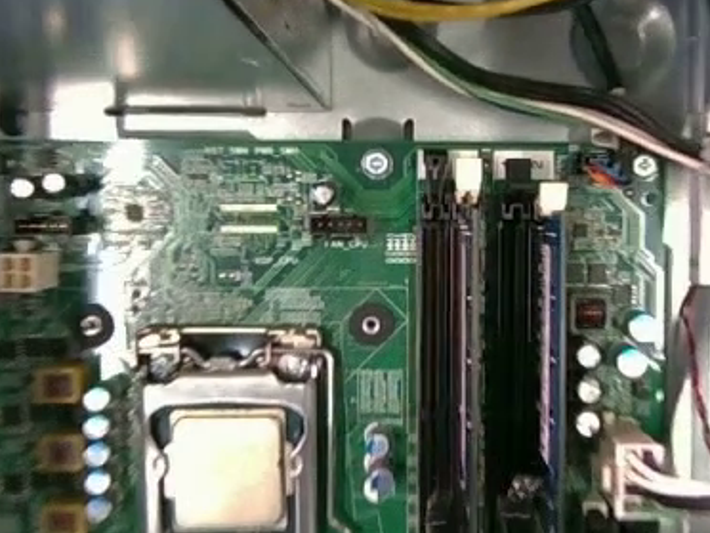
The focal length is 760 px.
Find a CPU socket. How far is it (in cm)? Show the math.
Position in the image: (229, 392)
Opposite edges: (146, 449), (317, 449)
Apparent size = 317 − 146 = 171 px
Physical size ≈ 4.5 cm
Depth = focal length × physical size ÷ apparent size = 760 × 4.5 ÷ 171 = 20.0 cm
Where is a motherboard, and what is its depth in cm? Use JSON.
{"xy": [147, 377], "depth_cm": 20.1}
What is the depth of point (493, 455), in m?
0.203
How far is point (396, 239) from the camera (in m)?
0.205
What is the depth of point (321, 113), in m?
0.212
